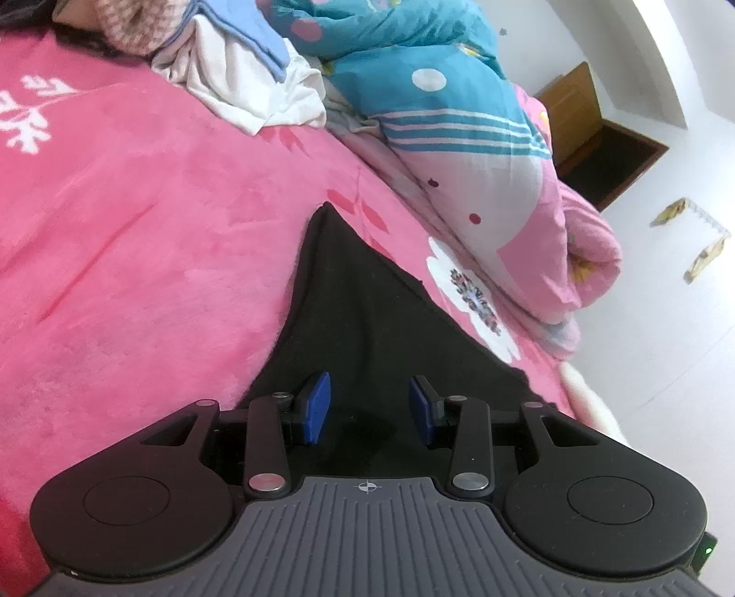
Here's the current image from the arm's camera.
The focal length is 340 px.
Prompt: What's the range from the camera to the black garment @ (368, 312)? Reply in plain English.
Response: The black garment @ (368, 312) lies at roughly 21 cm from the camera.

Prompt: please estimate depth for the point at (182, 291)
Reply in plain English.
Response: From the viewpoint of this photo, the point at (182, 291) is 12 cm away.

Prompt: Which is closer: the floor @ (643, 368), the point at (222, 265)? Reply in plain English.
Response: Between the floor @ (643, 368) and the point at (222, 265), the lens is nearest to the point at (222, 265).

